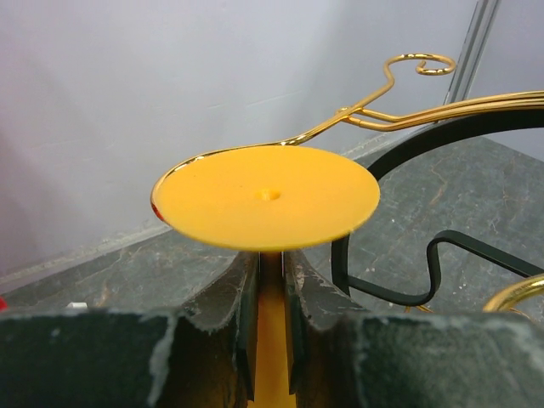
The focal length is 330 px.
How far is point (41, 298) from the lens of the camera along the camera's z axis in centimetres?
38.9

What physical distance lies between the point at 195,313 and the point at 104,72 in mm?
351

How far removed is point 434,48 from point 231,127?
1.479ft

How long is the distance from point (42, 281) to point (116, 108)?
0.237 metres

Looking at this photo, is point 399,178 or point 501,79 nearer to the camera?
point 399,178

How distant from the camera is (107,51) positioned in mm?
330

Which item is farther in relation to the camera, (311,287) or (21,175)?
(21,175)

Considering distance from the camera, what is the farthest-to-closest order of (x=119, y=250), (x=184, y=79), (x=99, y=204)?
1. (x=119, y=250)
2. (x=99, y=204)
3. (x=184, y=79)

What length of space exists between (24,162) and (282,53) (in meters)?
0.327

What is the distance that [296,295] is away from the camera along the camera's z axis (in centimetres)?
8.6

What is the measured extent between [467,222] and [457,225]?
0.82 inches

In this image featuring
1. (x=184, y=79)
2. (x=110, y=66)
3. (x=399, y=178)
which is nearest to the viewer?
(x=110, y=66)

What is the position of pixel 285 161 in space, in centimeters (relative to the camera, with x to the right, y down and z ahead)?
(0.3, -1.6, 13.0)

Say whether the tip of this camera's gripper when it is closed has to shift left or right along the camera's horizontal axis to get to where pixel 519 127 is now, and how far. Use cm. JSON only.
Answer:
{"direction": "right", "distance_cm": 10.5}

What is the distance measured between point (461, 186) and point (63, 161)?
0.586m

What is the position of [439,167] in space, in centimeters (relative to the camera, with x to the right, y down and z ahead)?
(30.0, -6.6, 60.8)

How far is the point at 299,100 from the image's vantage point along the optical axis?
0.494 meters

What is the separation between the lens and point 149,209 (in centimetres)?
45.2

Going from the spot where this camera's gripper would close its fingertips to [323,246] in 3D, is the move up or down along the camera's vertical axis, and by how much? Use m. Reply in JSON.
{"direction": "down", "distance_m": 0.039}

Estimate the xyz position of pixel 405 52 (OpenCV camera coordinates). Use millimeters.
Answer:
(226, -266, 579)

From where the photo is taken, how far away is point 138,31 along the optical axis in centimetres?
33.5

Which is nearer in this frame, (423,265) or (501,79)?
(423,265)

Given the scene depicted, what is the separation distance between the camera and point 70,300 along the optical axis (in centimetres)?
38.8

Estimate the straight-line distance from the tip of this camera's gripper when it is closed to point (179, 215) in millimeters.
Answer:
58

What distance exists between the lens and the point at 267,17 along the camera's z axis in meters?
0.400

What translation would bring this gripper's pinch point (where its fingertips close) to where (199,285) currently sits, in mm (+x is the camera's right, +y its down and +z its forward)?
(-93, 81, 255)

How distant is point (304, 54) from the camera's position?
45.7cm
